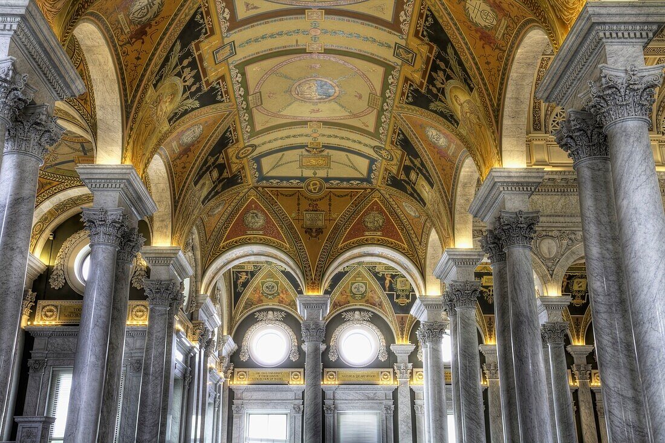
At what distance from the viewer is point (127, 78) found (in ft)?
39.1

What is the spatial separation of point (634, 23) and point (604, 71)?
0.67 metres

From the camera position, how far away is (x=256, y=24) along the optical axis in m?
13.3

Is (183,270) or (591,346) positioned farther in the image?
(591,346)

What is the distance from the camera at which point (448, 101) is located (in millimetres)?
13828

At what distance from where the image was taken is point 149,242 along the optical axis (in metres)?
17.6

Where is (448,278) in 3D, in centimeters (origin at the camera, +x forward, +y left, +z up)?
(1656, -280, -139)

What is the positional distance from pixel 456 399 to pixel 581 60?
9313 mm

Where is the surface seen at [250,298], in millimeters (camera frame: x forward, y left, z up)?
(27531, 3291, -3084)

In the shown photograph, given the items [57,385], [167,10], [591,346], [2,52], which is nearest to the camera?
[2,52]

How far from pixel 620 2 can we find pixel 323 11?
657cm

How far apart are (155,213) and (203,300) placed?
521 cm

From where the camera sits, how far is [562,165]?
14.7 m

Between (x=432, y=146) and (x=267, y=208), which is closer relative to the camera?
(x=432, y=146)

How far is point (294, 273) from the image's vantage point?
20984 mm

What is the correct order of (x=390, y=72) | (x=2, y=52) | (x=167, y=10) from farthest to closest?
1. (x=390, y=72)
2. (x=167, y=10)
3. (x=2, y=52)

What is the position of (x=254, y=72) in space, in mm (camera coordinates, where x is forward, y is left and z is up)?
(14891, 1688, 3244)

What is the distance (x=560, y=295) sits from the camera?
56.7 ft

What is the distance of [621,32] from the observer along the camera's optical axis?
7.77m

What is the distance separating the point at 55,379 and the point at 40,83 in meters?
12.3

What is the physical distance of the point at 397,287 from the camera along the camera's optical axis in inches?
1062

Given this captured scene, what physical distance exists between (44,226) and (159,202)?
4925 millimetres
